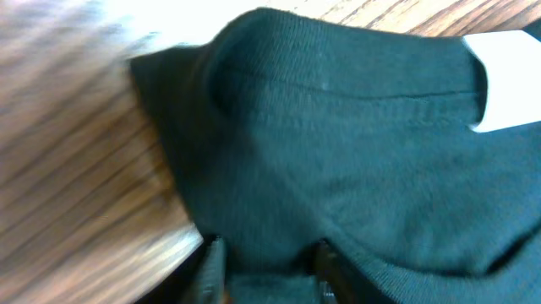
Is the dark fabric at x=313, y=113 located on the left relative to the gripper in this image? Answer yes or no.
=> no
Give me the side offset to the white label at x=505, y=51, measured from the fingertips. (Unit: inches) No need to be exact.
=> 5 inches to the right
Determine if the end effector, advanced 2 inches along its pointing direction, would still be short of the white label. Answer yes or no.
=> yes
